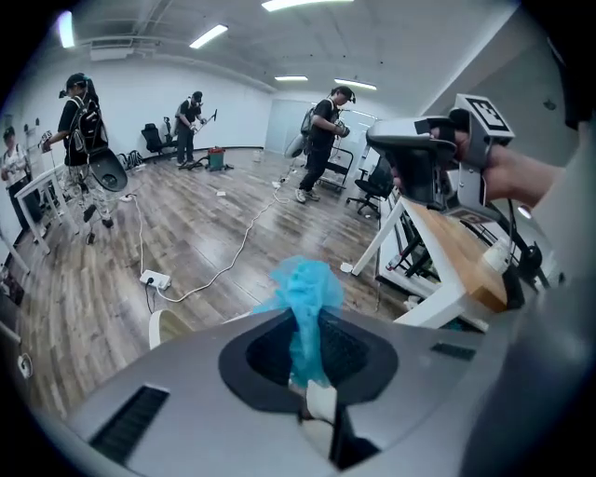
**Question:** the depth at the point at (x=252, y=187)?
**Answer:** About 204.5 cm

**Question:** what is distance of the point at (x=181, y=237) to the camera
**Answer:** About 96.6 cm

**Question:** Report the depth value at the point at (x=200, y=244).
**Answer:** About 97.3 cm

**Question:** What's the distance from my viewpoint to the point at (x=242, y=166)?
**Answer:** About 294.2 cm

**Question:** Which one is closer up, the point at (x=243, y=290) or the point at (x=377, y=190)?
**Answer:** The point at (x=243, y=290)

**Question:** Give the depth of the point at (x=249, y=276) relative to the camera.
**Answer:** About 88.8 cm

